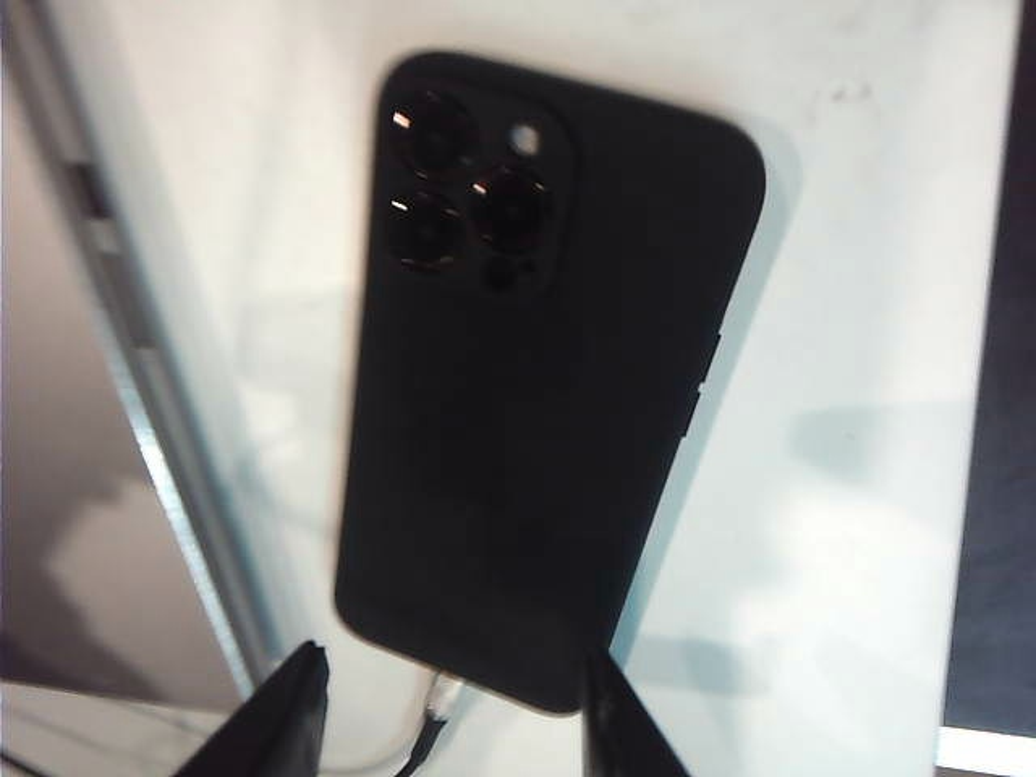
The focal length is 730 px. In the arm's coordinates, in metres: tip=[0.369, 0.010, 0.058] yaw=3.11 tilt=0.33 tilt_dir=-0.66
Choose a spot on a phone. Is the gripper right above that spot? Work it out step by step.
Phone: pixel (543, 390)
Where the gripper would land: (591, 425)
Error right in the picture ≈ -0.012 m
Error up in the picture ≈ 0.008 m
Picture right, in the arm's axes = (cos(yaw), sin(yaw)) = (cos(3.11), sin(3.11)) = (-1.000, 0.032)
Picture up, in the arm's axes = (-sin(yaw), cos(yaw)) = (-0.032, -1.000)
Move = error right × picture right + error up × picture up = -0.012 × (-1.000, 0.032) + 0.008 × (-0.032, -1.000) = (0.012, -0.008) m
Goal = tip + move = (0.369, 0.010) + (0.012, -0.008) = (0.381, 0.002) m
Distance to move = √(0.012² + (-0.008)²) = 0.014 m
Lined up (within 0.02 m)? 0.014 < 0.02, so yes
